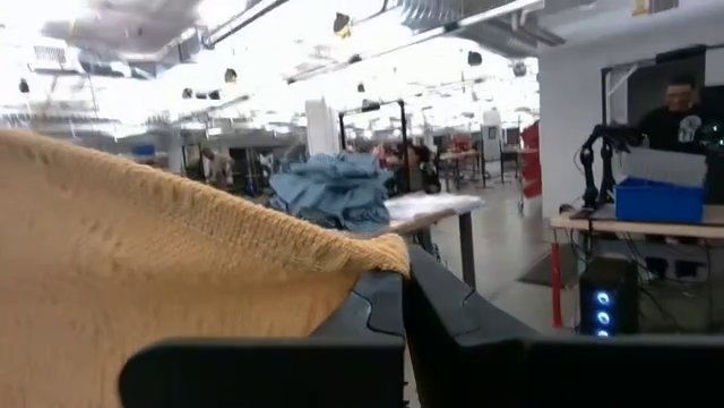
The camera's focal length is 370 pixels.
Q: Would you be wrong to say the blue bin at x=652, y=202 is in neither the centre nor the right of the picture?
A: Yes.
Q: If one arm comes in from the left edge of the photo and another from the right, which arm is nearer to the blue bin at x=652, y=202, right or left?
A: Right.
